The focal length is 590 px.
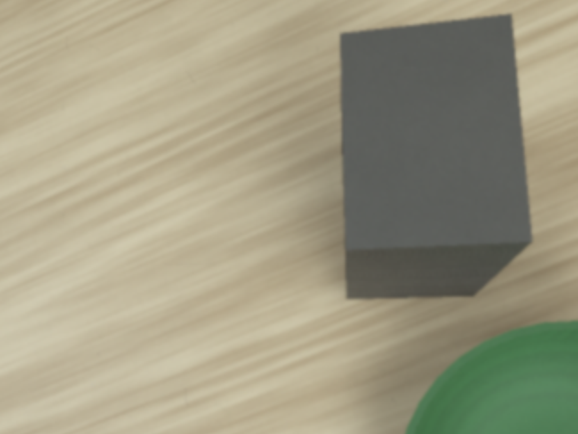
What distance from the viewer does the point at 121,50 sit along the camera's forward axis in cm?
30.9

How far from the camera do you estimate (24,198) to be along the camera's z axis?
28.8 cm

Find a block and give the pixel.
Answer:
[431,159]

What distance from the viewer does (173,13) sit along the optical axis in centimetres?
31.2

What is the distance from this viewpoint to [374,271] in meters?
0.208

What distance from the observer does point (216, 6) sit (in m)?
0.311

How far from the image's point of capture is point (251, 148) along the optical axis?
28.4cm

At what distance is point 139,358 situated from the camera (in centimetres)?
25.7
